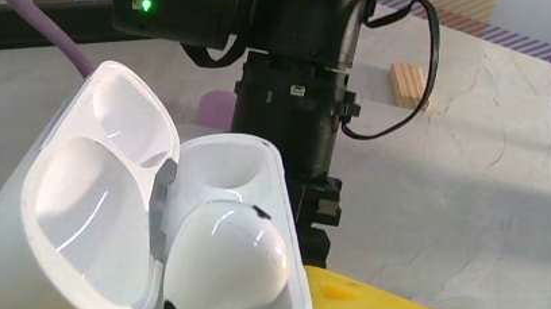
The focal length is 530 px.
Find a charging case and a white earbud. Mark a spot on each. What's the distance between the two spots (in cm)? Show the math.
Charging case: pixel (88, 213), depth ≈ 6.5 cm
White earbud: pixel (228, 265), depth ≈ 5.9 cm
Difference in the image plane ≈ 1.8 cm
Depth difference = 6.5 - 5.9 = 0.6 cm
Distance = sqrt(difference in the image plane^2 + depth difference^2) = sqrt(1.8^2 + 0.6^2) = 1.9 cm
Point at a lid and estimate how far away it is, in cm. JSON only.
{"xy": [103, 170], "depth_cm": 7.2}
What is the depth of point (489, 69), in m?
0.58
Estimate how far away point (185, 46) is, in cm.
28.6
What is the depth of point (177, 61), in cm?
53.6
